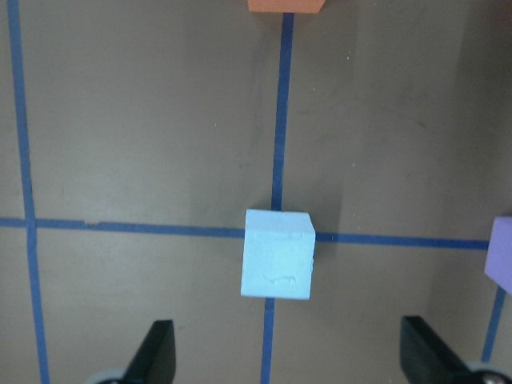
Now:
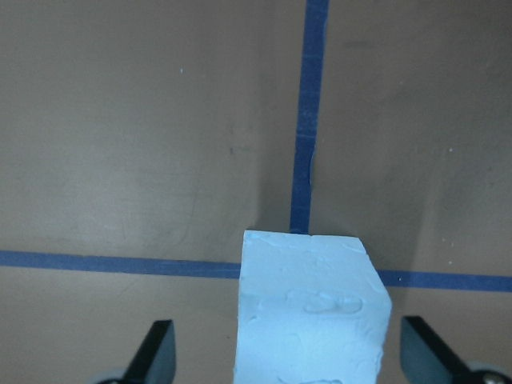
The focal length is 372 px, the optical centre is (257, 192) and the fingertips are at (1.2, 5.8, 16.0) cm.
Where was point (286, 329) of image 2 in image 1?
[267, 247]
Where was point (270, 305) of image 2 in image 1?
[259, 236]
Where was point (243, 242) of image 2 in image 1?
[246, 214]
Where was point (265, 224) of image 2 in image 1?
[257, 205]
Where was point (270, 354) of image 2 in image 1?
[259, 261]
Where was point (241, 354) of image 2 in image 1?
[246, 262]
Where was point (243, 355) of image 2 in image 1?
[246, 263]
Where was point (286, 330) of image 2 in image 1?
[268, 248]
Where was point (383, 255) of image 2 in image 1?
[322, 224]
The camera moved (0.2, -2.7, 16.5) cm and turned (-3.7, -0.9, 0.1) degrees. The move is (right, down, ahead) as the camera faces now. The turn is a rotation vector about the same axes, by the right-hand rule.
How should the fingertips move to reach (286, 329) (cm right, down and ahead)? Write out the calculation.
In image 1: (267, 247)
Lens distortion: small
Corrected for the turn = (267, 247) rotated by (3.7, 0.9, -0.1) degrees = (273, 223)
Shift in y = 223 − 329 = -106 px
Pixels from centre = 223 − 192 = 31 px
Depth = (focal length × move down − pixels from centre × move ahead) / shift = (372 × (-2.7) − 31 × 16.5) / (-106) = (-1004.4 − 511.5) / (-106) = -1515.9 / (-106) = 14.3 cm
Right of the camera = (x − centre x) × depth / focal length = (286 − 257) × 14.3 / 372 = 1.1 cm
Down from the camera = (y − centre y) × depth / focal length = (329 − 192) × 14.3 / 372 = 5.3 cm
From the fingertips = (right, down, depth) − fingertips = (1.1, 5.3, 14.3) − (1.2, 5.8, 16.0) = (-0.1, -0.5, -1.7) cm
Between the fingers? yes
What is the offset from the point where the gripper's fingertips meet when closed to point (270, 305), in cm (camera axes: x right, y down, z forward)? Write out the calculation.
In image 1: (259, 236)
Lens distortion: small
Corrected for the turn = (259, 236) rotated by (3.7, 0.9, -0.1) degrees = (265, 212)
Shift in y = 212 − 305 = -93 px
Pixels from centre = 212 − 192 = 20 px
Depth = (focal length × move down − pixels from centre × move ahead) / shift = (372 × (-2.7) − 20 × 16.5) / (-93) = (-1004.4 − 330) / (-93) = -1334.4 / (-93) = 14.3 cm
Right of the camera = (x − centre x) × depth / focal length = (270 − 257) × 14.3 / 372 = 0.5 cm
Down from the camera = (y − centre y) × depth / focal length = (305 − 192) × 14.3 / 372 = 4.3 cm
From the fingertips = (right, down, depth) − fingertips = (0.5, 4.3, 14.3) − (1.2, 5.8, 16.0) = (-0.7, -1.5, -1.7) cm
Between the fingers? maybe
